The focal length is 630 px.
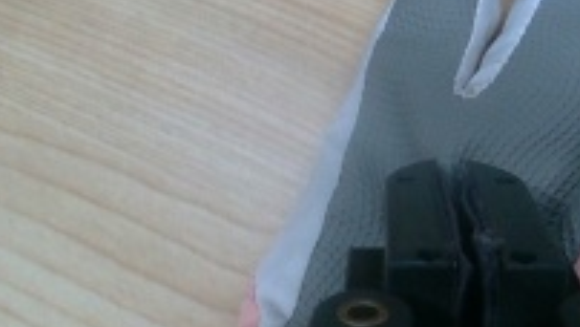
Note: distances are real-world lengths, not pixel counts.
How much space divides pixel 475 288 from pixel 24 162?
120mm

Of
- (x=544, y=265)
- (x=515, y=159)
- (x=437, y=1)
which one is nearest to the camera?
(x=544, y=265)

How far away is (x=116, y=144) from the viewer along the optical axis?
0.158 metres

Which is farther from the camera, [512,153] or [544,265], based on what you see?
[512,153]

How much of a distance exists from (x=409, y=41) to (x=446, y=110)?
21 mm

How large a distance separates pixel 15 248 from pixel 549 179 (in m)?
0.117

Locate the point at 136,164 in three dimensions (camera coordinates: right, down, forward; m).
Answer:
(-0.035, 0.000, 0.154)

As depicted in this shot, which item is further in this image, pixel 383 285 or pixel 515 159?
pixel 515 159

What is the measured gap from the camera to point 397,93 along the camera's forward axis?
0.130 metres

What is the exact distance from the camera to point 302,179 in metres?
0.142

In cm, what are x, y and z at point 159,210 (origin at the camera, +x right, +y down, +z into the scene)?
(-2.9, 1.1, 14.7)

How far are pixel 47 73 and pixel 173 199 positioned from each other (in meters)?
0.054

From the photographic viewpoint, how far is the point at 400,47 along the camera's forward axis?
5.39 inches

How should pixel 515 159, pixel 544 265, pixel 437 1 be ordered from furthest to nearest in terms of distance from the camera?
pixel 437 1 → pixel 515 159 → pixel 544 265

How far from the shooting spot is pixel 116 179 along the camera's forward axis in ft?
0.504

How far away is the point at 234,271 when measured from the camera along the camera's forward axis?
0.136 metres

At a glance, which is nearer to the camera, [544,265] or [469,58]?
[544,265]

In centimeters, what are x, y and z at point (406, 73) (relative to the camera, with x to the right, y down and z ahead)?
(2.5, -1.9, 13.2)

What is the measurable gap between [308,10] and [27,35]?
7.6 cm

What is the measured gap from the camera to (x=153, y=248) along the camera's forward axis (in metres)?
0.143

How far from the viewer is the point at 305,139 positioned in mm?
148

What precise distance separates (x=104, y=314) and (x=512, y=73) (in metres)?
0.100

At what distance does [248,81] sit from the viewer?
0.522 feet
